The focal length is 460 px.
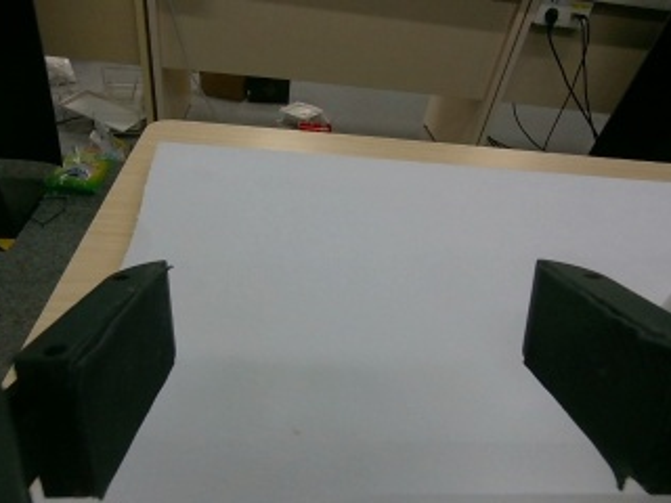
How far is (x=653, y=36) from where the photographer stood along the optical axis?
1.501 meters

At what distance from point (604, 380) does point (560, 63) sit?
176.6cm

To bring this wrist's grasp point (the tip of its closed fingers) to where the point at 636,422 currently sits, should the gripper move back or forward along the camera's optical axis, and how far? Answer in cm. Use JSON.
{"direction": "back", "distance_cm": 3.9}

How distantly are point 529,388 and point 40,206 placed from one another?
153.0 cm

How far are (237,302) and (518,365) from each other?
0.491 ft

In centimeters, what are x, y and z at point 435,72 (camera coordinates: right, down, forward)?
(34.0, -61.6, 157.8)

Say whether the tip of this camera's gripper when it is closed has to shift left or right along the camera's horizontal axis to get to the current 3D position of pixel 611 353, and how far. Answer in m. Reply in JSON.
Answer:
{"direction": "right", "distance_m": 0.043}

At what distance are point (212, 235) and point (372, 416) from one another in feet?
0.491

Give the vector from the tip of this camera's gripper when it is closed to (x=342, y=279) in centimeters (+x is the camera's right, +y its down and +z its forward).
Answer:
(0.0, 0.9, 15.5)

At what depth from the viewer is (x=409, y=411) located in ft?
0.676

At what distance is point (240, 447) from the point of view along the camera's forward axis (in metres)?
0.181

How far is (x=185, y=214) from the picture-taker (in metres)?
0.297

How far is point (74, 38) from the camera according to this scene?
141.3 cm

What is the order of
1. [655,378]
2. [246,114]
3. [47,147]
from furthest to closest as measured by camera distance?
1. [246,114]
2. [47,147]
3. [655,378]

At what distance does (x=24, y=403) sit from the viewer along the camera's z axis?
0.205 ft

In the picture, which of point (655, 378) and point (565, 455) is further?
point (565, 455)

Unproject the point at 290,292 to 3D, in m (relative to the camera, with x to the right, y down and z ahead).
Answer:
(-0.026, 0.023, 0.254)

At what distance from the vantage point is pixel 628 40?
151.0cm

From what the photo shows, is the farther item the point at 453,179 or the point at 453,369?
the point at 453,179

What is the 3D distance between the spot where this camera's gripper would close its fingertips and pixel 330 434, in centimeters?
10.5

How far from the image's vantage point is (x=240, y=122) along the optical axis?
2003mm

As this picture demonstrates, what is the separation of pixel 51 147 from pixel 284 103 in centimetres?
130.4

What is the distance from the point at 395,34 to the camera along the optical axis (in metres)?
1.484

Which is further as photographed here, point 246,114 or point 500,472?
point 246,114

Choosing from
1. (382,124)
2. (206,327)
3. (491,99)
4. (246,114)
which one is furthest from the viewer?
(382,124)

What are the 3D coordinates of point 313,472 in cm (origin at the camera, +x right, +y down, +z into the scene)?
(-0.9, 8.7, 17.8)

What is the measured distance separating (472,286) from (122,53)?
156.8cm
